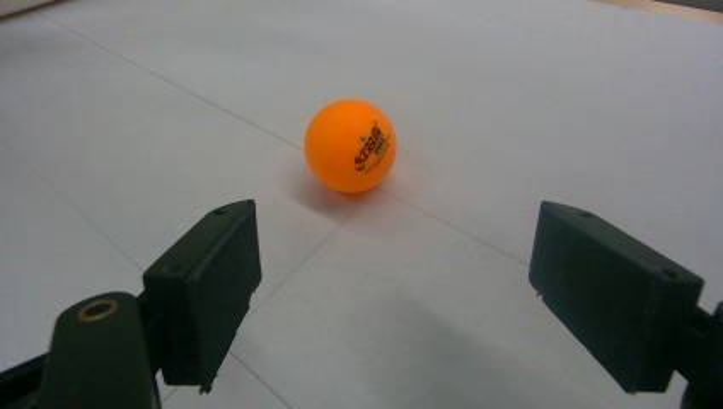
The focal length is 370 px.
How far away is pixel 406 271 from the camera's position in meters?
0.145

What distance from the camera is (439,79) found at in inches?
9.45

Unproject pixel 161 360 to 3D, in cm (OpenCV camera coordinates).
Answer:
(-3.6, 2.8, 6.6)

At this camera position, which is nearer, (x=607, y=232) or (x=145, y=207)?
(x=607, y=232)

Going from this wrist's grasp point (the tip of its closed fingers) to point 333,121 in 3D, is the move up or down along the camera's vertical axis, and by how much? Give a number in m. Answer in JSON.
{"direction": "up", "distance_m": 0.040}

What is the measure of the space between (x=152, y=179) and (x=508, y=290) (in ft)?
0.556

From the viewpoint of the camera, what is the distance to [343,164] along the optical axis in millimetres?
148

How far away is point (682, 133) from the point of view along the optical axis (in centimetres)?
20.0

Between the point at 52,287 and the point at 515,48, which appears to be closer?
the point at 52,287

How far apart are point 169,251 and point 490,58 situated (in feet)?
0.820

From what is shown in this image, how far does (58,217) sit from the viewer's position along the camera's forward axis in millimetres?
166

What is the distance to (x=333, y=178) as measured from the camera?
153mm

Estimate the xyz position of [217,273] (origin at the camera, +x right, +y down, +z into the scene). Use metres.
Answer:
(-0.029, 0.014, 0.074)

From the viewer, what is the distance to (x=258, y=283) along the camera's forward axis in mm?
98

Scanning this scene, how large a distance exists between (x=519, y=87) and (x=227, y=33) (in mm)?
222

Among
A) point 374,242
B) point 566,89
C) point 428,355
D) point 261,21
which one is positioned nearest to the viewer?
point 428,355

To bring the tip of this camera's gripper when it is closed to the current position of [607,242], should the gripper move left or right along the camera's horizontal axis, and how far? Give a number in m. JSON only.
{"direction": "right", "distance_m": 0.036}

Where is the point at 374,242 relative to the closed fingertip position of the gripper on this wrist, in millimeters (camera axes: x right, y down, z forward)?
(-3, 10, 42)

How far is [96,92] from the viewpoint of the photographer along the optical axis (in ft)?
0.771

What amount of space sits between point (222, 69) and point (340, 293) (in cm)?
19.1

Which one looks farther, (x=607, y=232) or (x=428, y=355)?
(x=428, y=355)

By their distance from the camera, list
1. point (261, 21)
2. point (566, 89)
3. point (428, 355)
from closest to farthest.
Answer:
point (428, 355) → point (566, 89) → point (261, 21)

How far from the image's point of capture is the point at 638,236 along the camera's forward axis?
0.155 m

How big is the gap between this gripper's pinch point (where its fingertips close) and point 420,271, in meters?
0.041

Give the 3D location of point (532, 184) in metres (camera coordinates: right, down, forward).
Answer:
(0.082, -0.009, 0.175)

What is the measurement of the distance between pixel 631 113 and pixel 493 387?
187 mm

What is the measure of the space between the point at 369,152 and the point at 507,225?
0.223 feet
